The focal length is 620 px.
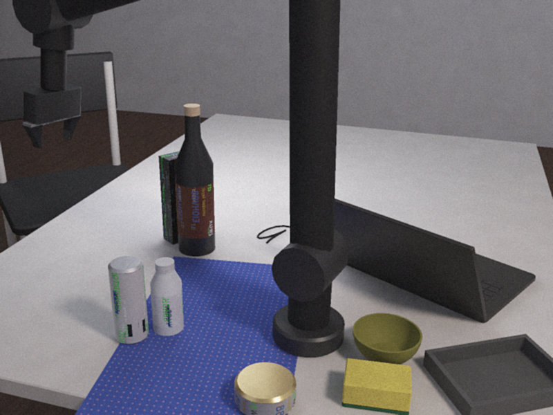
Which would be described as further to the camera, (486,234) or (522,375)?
(486,234)

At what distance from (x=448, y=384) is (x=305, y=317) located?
22.7 centimetres

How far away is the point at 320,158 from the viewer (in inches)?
33.52

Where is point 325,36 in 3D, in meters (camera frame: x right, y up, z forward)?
(0.062, 0.218, 0.790)

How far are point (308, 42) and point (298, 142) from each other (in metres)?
0.135

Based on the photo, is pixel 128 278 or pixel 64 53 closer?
pixel 128 278

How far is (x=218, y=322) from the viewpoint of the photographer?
1.036 meters

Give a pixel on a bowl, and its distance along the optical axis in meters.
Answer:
[387,337], 0.987 meters

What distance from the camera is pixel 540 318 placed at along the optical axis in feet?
3.495

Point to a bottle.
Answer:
[166, 298]

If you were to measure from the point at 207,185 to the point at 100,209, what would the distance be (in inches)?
15.06

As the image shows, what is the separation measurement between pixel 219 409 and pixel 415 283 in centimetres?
43.8

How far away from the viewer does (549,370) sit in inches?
36.04

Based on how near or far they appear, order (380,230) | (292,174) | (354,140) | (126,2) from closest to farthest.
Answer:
1. (292,174)
2. (126,2)
3. (380,230)
4. (354,140)

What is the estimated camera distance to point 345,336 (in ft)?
3.302

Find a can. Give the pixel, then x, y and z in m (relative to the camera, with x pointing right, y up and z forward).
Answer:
(265, 389), at (-0.015, -0.244, 0.830)

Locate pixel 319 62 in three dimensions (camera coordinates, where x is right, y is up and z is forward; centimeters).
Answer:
(5.6, 18.7, 80.1)

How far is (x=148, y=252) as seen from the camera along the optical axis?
4.156ft

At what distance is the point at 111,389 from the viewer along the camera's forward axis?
877 millimetres

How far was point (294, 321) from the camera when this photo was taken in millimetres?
962
